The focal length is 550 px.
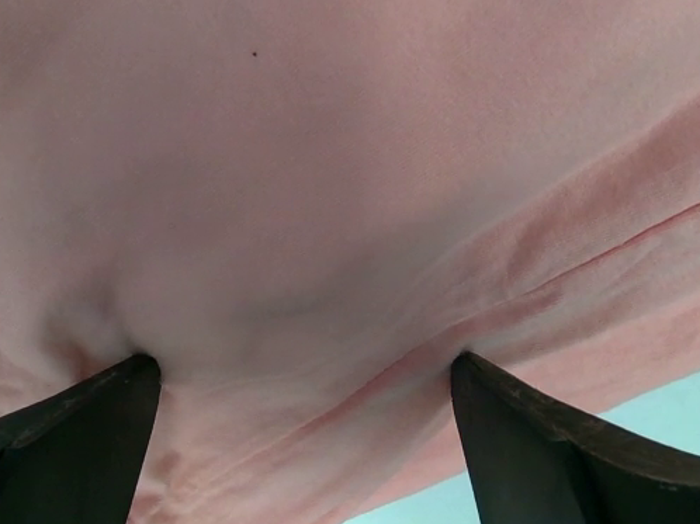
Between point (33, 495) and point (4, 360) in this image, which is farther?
point (4, 360)

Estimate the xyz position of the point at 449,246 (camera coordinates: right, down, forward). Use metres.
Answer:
(0.021, -0.003, 0.121)

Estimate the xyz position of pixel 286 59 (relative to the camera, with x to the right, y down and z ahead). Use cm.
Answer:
(-1.1, -3.4, 9.4)

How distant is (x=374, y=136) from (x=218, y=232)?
0.037m

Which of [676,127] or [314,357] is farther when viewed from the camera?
[314,357]

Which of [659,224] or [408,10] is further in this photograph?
[659,224]

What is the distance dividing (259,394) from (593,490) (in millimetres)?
88

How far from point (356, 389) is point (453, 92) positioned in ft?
0.261

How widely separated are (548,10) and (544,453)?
0.071 metres

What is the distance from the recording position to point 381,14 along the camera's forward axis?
9.1 cm

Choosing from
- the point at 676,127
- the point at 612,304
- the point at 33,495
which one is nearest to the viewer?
the point at 33,495

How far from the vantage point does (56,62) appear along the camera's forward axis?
0.091 meters

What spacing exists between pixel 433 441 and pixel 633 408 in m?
0.071

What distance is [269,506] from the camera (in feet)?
0.537

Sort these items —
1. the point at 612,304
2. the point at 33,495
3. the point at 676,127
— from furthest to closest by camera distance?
the point at 612,304 > the point at 676,127 > the point at 33,495

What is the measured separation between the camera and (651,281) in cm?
12.9

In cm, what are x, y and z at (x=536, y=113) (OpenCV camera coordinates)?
(3.4, -2.7, 10.3)

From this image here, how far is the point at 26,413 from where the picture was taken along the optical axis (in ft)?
0.307

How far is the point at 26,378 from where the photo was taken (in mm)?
126

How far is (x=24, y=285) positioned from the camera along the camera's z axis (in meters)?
0.113

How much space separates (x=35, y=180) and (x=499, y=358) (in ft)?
0.368

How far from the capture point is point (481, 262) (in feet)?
0.407

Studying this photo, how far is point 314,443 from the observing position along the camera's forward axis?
153mm
